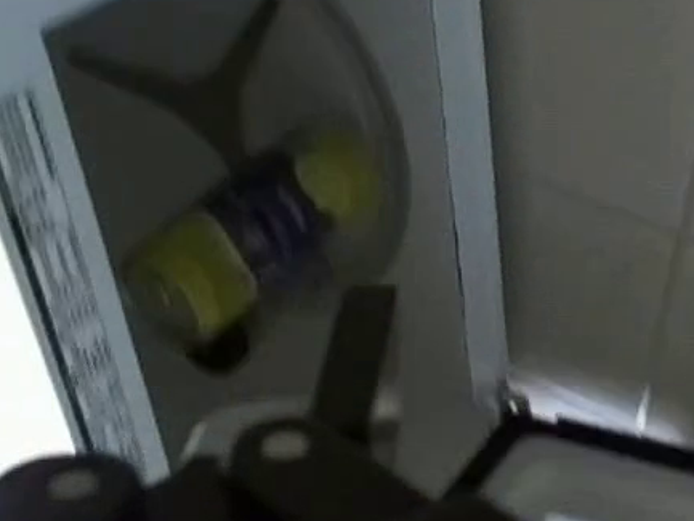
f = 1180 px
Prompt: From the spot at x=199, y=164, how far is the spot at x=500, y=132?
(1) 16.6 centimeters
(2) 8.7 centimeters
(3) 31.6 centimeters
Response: (1)

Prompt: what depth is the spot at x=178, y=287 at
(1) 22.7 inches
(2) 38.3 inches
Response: (1)

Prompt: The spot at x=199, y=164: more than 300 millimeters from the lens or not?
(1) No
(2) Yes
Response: (2)

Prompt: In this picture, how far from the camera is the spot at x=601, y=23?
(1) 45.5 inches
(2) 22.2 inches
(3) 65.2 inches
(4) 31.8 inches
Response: (2)

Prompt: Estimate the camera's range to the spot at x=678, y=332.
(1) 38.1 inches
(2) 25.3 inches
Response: (2)

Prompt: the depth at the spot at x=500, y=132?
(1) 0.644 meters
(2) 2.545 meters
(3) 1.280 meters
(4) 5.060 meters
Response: (1)

